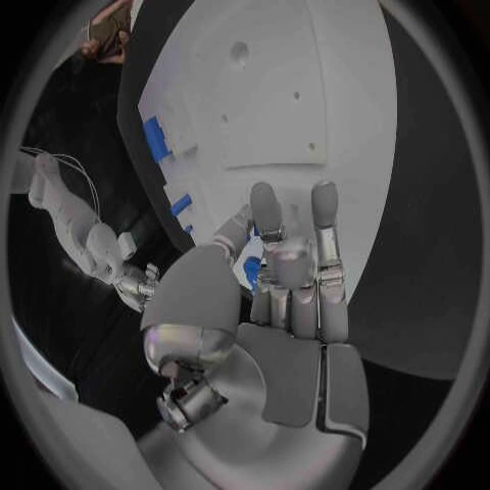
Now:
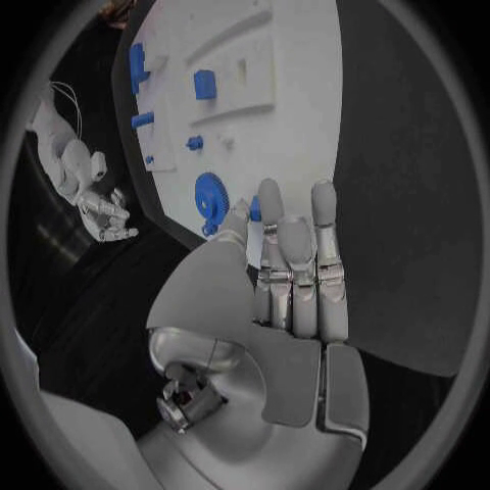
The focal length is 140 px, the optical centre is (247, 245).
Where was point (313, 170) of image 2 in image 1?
[346, 280]
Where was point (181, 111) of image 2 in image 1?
[223, 205]
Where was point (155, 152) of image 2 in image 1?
[195, 224]
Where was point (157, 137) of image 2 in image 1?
[197, 215]
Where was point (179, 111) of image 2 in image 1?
[221, 203]
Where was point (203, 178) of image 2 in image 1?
[254, 264]
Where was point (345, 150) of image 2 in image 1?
[370, 271]
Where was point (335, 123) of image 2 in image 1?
[366, 259]
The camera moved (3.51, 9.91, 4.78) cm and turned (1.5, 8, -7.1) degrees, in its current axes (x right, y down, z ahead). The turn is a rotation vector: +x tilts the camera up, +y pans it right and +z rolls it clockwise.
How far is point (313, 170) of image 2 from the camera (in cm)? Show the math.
In image 1: (346, 280)
Lens distortion: too large to triangulate
Depth: about 10.3 cm
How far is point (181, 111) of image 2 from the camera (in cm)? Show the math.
In image 1: (223, 205)
Lens distortion: too large to triangulate
Depth: about 14.4 cm
